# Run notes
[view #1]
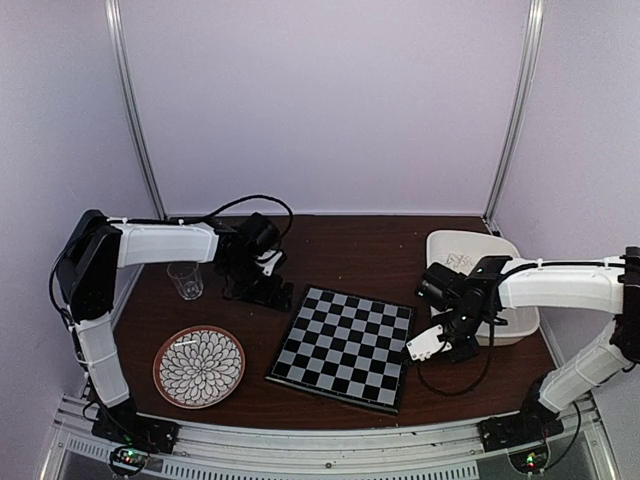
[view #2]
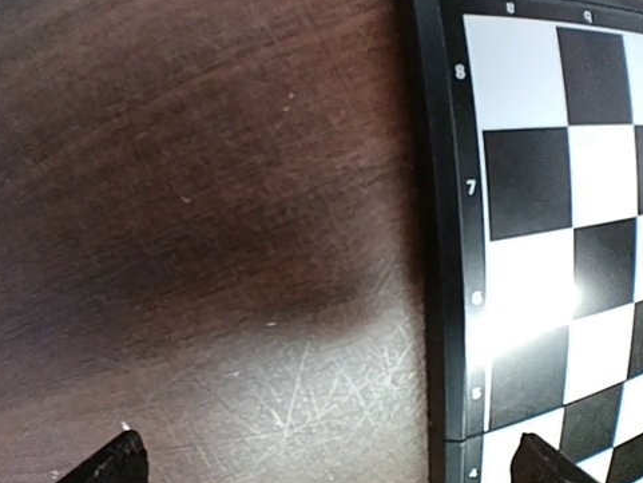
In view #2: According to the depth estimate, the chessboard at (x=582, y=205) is 12 centimeters from the camera.
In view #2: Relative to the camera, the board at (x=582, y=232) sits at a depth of 13 centimeters.
